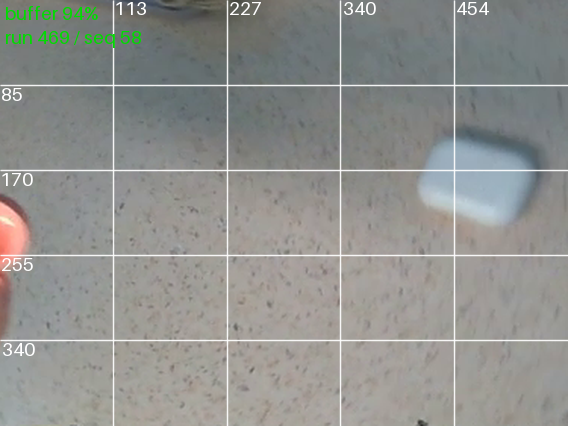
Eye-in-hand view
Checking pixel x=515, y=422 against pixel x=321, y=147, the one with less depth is pixel x=515, y=422.
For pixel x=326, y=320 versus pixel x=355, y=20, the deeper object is pixel x=355, y=20.
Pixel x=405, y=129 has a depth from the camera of 382 millimetres.
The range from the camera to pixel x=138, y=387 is 388 millimetres.
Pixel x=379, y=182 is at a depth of 376 millimetres.
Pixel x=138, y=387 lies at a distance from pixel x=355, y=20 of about 292 millimetres.
